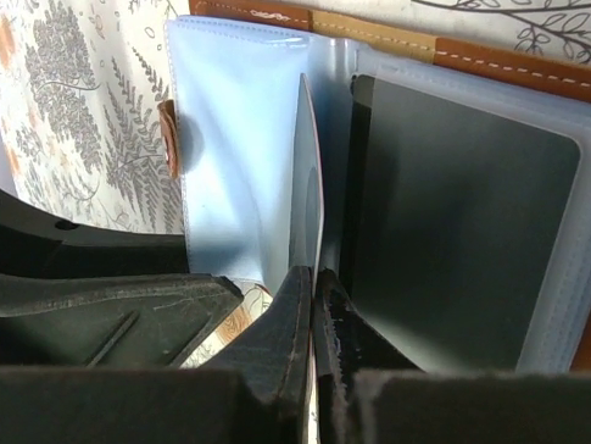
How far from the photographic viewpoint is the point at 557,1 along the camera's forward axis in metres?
0.092

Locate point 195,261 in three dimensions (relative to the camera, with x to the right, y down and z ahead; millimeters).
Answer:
(-36, 14, 195)

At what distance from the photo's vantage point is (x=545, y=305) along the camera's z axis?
0.331 feet

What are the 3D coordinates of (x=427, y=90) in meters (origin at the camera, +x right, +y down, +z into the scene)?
(0.028, -0.028, 0.110)

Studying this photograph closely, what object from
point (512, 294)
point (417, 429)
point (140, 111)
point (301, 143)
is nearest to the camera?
point (417, 429)

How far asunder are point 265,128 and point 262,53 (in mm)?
22

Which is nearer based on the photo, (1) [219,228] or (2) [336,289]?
(2) [336,289]

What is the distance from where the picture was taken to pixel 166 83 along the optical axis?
0.224m

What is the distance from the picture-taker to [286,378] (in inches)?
2.91

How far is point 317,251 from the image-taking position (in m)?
0.139

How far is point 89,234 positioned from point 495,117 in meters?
0.166

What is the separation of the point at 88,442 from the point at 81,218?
1.326 feet

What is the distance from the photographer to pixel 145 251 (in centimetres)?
20.3

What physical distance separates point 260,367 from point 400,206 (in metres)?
0.060

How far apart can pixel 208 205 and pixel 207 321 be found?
4.0cm

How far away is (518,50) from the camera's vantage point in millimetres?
100

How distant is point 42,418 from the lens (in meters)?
0.032

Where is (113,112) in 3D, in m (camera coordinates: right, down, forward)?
(-0.096, -0.058, 0.283)

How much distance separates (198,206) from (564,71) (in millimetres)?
131

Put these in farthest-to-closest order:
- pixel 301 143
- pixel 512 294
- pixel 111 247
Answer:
pixel 111 247, pixel 301 143, pixel 512 294

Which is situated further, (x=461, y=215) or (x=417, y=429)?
(x=461, y=215)

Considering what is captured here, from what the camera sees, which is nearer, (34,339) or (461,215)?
(461,215)

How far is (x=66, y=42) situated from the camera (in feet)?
1.024
